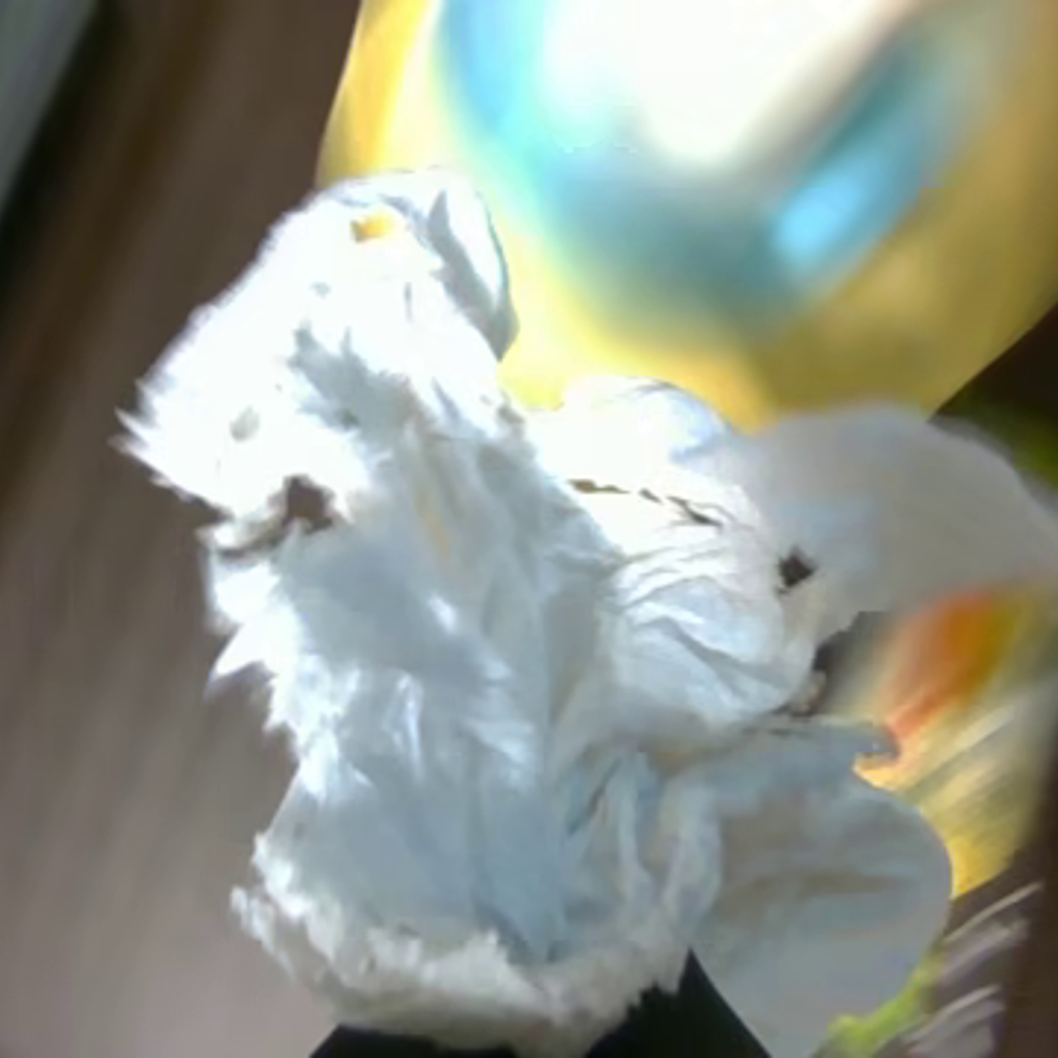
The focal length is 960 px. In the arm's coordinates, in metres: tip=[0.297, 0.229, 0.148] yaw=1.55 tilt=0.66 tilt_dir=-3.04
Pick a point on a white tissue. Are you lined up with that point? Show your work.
White tissue: pixel (521, 886)
Spot straight below the gripper: (590, 794)
Error right in the image ≈ 0.001 m
Error up in the image ≈ 0.002 m
Image right, in the arm's axes = (cos(yaw), sin(yaw)) = (cos(1.55), sin(1.55)) = (0.021, 1.000)
Image up, in the arm's axes = (-sin(yaw), cos(yaw)) = (-1.000, 0.021)
Move = error right · image right + error up · image up = 0.001 · (0.021, 1.000) + 0.002 · (-1.000, 0.021) = (-0.002, 0.001) m
Target = tip + move = (0.297, 0.229) + (-0.002, 0.001) = (0.295, 0.230) m
Distance to move = √((-0.002)² + 0.001²) = 0.002 m
Lined up (within 0.02 m)? 0.002 < 0.02, so yes
